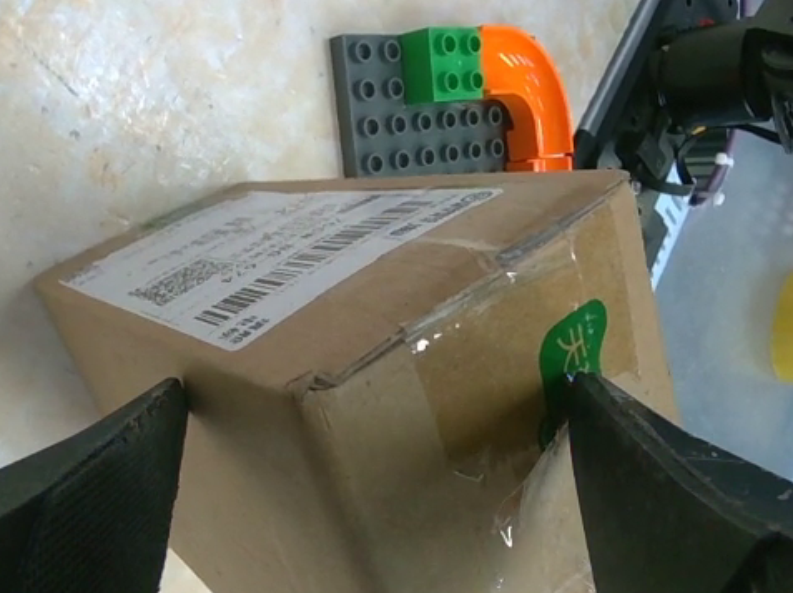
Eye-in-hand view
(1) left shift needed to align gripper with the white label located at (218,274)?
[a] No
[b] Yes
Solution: b
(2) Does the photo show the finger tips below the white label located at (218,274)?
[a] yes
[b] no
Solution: a
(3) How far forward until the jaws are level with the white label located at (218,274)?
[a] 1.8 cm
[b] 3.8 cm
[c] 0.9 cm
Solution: b
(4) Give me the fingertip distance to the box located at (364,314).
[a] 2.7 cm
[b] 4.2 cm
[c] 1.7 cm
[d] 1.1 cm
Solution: a
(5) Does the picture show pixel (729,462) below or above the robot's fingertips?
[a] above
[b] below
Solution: b
